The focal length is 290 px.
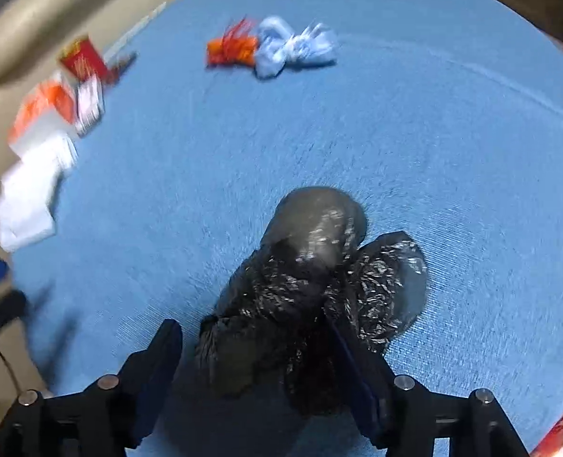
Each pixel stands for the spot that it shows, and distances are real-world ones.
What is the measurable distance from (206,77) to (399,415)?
0.33m

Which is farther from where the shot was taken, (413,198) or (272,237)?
(413,198)

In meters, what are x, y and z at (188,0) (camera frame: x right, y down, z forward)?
(-0.186, -0.506, 0.474)

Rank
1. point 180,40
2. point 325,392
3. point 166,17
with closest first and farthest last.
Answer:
point 325,392 < point 180,40 < point 166,17

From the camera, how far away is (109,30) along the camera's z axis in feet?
1.47

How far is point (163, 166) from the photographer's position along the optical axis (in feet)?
0.78

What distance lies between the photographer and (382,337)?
0.13 m

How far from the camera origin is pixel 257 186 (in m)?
0.21

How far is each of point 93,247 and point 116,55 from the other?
423 mm

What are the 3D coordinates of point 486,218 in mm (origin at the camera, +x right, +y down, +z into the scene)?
(136, -9, 159)

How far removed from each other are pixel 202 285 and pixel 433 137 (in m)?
0.20

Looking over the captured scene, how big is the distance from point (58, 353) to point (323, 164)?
0.877 ft

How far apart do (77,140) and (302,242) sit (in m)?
0.35

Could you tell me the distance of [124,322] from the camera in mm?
181

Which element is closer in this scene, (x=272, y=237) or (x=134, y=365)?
(x=134, y=365)

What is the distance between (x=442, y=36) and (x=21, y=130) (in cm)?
52.3

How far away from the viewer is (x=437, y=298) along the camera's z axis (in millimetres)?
148

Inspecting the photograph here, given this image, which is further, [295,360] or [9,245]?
[9,245]

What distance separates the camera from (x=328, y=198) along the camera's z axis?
0.14 meters

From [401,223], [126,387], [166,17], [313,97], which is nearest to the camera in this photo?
[126,387]

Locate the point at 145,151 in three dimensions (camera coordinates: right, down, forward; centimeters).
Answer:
(-12.9, -7.6, 25.5)

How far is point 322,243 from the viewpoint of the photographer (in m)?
0.13

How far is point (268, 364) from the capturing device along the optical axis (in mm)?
123
